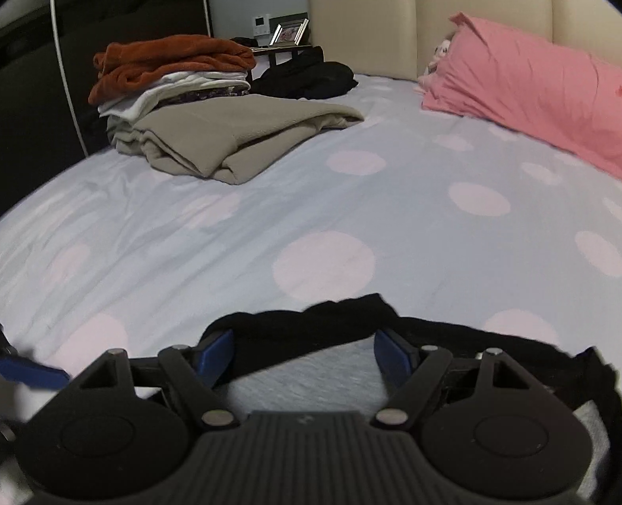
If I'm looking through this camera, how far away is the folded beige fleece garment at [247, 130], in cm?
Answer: 34.6 centimetres or so.
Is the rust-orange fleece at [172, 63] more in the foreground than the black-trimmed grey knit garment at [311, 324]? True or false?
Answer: false
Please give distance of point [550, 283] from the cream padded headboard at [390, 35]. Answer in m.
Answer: It comes to 1.015 metres.
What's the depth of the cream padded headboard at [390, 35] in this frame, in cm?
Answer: 80.8 centimetres, roughly.
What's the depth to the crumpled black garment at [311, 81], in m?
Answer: I'd say 0.626 metres.
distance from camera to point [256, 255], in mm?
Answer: 219 millimetres or so.
